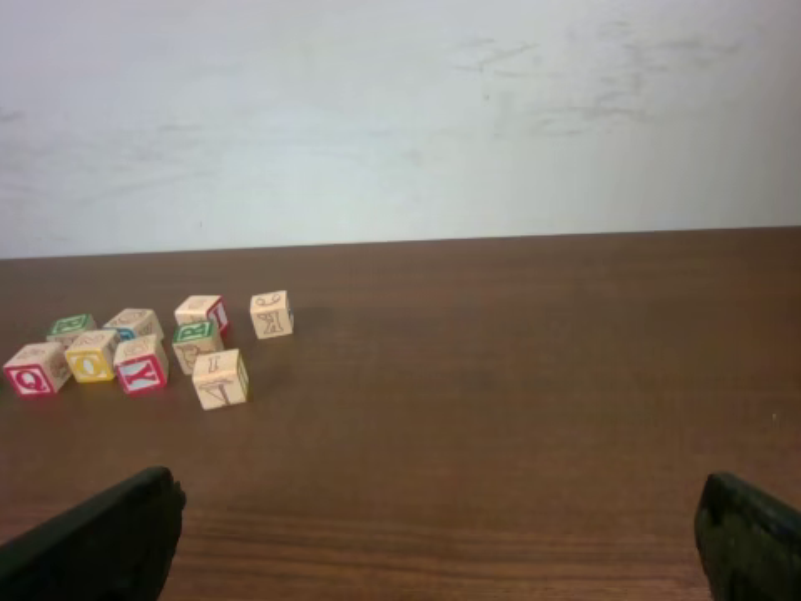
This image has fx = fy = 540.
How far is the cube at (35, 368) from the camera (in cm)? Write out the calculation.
Real size ≈ 4.1 cm
Edge pixels: (33, 344), (39, 395)
Size in the image = √((39 − 33)² + (395 − 344)²) = 51 px
Depth = focal length × real size ÷ size in the image = 540 × 4.1 ÷ 51 = 43.4 cm
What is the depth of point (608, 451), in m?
0.33
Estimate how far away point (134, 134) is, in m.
0.60
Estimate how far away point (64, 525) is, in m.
0.07
